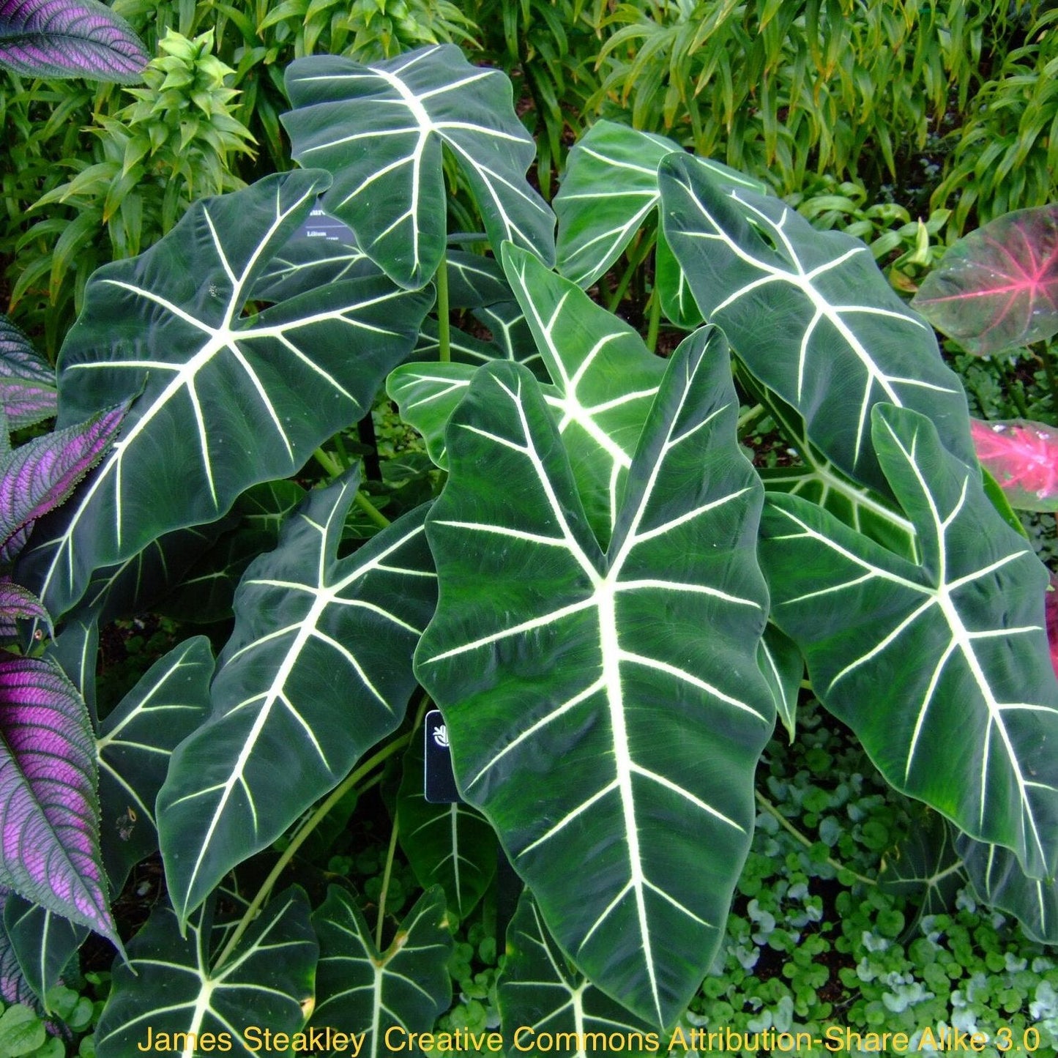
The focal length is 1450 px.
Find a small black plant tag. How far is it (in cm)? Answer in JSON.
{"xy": [438, 762], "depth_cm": 103.5}
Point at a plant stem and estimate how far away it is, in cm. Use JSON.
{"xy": [304, 836], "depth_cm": 116.2}
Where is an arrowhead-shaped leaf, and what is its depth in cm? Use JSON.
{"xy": [606, 671], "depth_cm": 90.9}
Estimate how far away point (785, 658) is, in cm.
104.8
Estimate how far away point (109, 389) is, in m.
1.118
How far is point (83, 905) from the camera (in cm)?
95.6
